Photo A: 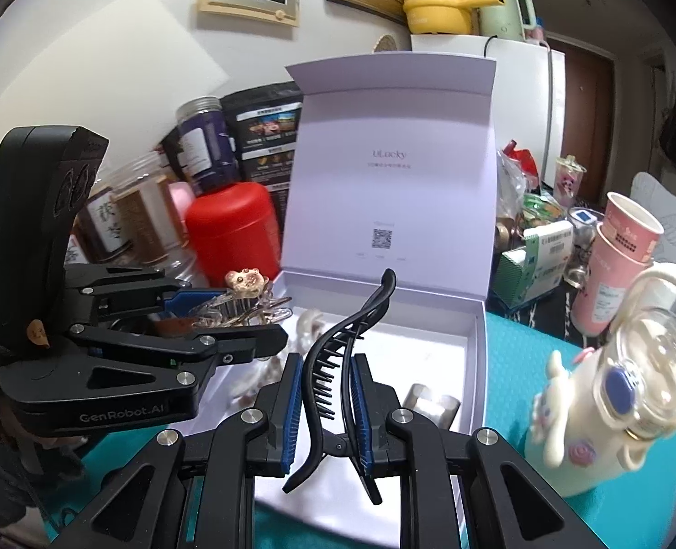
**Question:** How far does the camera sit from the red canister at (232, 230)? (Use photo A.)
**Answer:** About 259 millimetres.

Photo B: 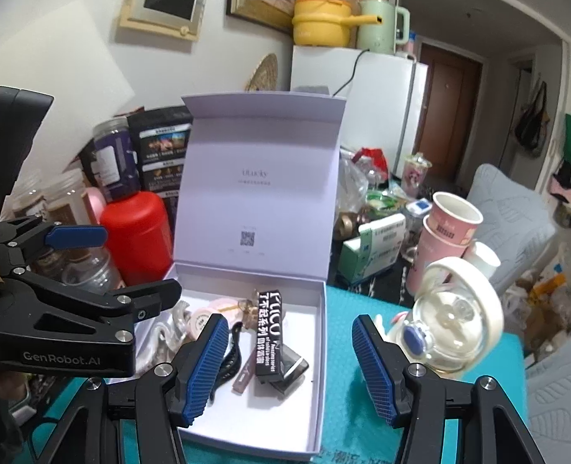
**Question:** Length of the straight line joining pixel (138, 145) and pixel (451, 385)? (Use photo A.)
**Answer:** Roughly 440 millimetres.

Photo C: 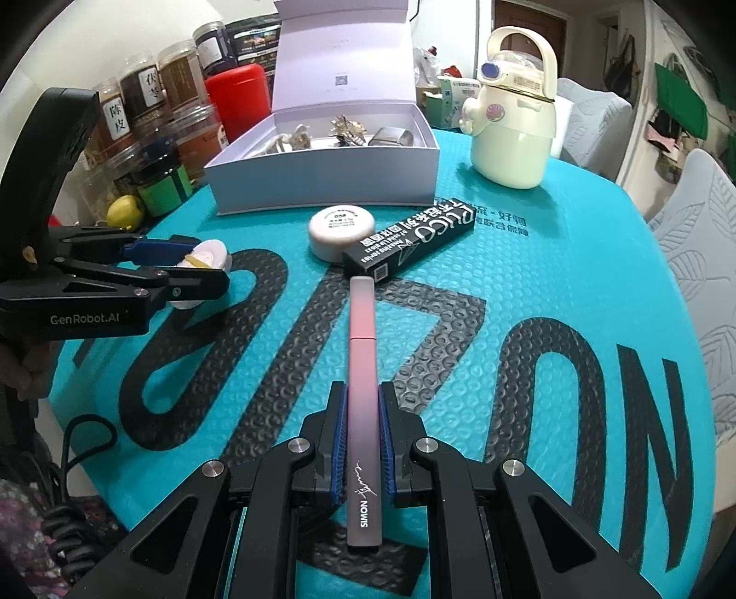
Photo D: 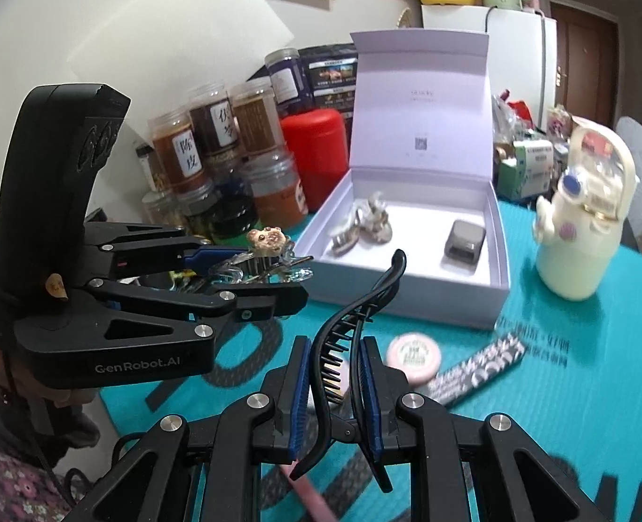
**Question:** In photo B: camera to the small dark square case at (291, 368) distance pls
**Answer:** 247 millimetres or so.

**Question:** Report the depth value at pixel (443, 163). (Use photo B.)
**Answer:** Pixel (443, 163) sits about 3206 millimetres away.

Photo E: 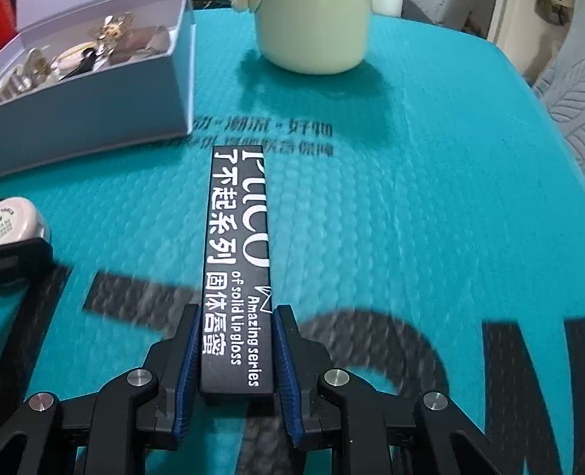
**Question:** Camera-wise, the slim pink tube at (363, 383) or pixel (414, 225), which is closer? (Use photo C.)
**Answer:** The closer one is the slim pink tube at (363, 383).

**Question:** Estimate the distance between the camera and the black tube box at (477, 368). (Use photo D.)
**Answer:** Somewhere near 203 millimetres.

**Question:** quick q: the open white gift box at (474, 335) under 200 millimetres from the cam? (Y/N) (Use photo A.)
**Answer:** N

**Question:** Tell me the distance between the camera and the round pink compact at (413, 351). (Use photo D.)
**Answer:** About 226 millimetres.

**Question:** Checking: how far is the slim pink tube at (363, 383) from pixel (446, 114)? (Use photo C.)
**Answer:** They're about 479 millimetres apart.

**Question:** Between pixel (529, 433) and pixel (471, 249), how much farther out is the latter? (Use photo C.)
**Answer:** Depth difference is 83 millimetres.

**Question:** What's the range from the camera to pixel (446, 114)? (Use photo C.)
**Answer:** Approximately 382 millimetres.

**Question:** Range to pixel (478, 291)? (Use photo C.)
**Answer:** Looks like 177 millimetres.

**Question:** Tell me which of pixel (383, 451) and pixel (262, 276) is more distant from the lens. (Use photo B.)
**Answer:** Pixel (262, 276), it's more distant.

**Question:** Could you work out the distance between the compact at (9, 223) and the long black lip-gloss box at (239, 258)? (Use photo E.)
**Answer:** Close to 124 millimetres.

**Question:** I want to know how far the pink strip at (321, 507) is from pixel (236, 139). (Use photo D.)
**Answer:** Straight line: 429 millimetres.

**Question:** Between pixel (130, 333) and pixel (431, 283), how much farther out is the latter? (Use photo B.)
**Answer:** 115 millimetres farther.

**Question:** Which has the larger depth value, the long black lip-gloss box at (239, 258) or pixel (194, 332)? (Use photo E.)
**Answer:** It would be the long black lip-gloss box at (239, 258).

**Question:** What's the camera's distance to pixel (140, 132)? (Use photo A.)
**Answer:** Roughly 251 millimetres from the viewpoint.

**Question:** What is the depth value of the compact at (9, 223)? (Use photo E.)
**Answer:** The camera is 122 millimetres from the compact at (9, 223).

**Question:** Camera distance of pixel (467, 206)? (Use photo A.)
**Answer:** Maybe 244 millimetres.

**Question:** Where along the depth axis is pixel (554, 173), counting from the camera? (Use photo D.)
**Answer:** Depth: 412 millimetres.

